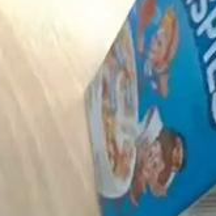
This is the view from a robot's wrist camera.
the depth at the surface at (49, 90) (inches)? about 7.1in
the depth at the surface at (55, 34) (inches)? about 7.7in
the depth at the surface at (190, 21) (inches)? about 4.3in
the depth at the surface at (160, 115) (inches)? about 4.7in
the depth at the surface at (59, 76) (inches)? about 7.3in
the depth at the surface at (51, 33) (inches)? about 7.7in
